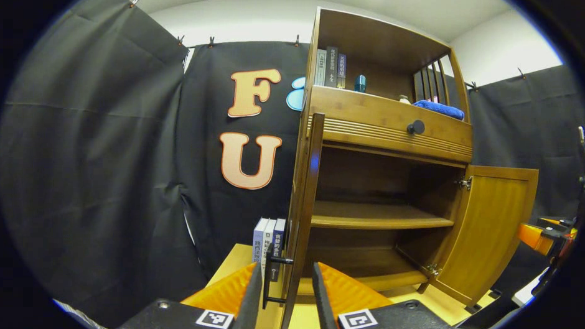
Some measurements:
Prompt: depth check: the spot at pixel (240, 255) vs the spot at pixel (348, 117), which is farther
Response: The spot at pixel (240, 255).

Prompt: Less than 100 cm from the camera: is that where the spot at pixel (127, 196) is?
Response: Yes.

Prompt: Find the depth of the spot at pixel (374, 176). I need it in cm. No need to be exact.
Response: Roughly 81 cm.

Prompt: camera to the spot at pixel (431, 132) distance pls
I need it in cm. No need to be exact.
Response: Roughly 46 cm.

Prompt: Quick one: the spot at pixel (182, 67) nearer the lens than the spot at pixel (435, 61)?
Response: No.

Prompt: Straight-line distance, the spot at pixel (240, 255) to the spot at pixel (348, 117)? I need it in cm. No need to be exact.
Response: Roughly 83 cm.

